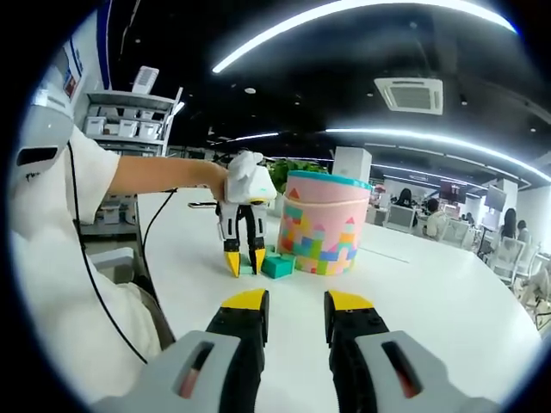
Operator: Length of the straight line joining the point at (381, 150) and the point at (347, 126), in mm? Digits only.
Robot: 1833
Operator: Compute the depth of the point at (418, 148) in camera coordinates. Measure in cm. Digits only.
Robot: 394.6
